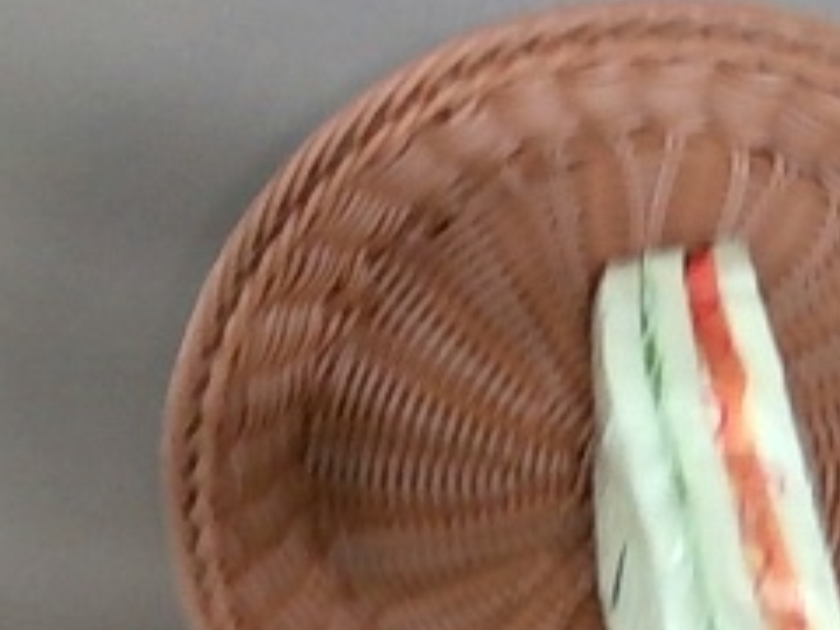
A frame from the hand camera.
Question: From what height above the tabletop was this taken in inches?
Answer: 17.4 in

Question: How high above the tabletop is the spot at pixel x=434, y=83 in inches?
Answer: 2.0 in

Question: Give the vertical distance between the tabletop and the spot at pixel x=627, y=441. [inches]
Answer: 2.8 in

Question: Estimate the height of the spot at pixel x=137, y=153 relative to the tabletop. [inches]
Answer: 0.0 in

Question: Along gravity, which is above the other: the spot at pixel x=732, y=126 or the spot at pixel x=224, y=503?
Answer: The spot at pixel x=224, y=503

